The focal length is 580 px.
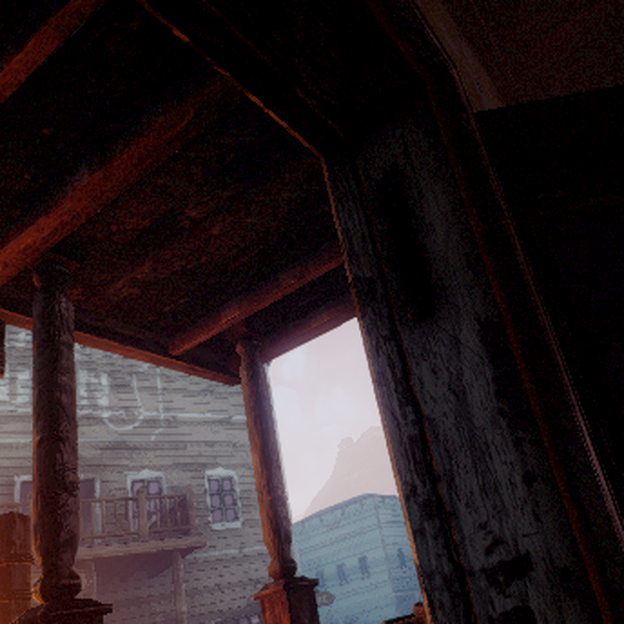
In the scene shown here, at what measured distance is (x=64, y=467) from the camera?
3.27 metres

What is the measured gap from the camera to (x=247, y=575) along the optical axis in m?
15.6

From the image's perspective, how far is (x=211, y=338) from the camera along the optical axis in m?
5.33

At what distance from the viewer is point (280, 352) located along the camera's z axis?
5.38 meters

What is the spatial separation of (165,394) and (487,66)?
51.2 ft

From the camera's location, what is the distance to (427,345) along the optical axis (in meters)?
1.04

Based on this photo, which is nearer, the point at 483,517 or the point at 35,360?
the point at 483,517

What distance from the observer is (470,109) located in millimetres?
1253

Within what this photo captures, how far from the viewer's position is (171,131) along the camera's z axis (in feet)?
10.4

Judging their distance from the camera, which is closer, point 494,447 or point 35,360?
point 494,447

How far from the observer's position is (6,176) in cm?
354

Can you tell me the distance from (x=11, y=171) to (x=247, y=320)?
2007mm

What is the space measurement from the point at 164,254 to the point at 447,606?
146 inches

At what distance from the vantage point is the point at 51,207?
3541 millimetres

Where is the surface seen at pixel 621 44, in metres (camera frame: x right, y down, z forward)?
(1.81, -1.55, 3.34)

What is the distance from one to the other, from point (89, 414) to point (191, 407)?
8.76 ft

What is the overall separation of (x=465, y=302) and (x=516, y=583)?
1.59ft

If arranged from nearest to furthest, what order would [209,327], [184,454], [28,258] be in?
1. [28,258]
2. [209,327]
3. [184,454]

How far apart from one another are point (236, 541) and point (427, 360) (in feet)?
53.7

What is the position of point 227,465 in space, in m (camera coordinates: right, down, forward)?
(-2.37, 4.53, 17.12)

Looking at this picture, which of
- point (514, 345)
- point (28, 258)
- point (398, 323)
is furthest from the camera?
point (28, 258)

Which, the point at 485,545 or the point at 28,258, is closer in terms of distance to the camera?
the point at 485,545

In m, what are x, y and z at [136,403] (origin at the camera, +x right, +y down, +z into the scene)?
(-4.67, 2.64, 16.89)
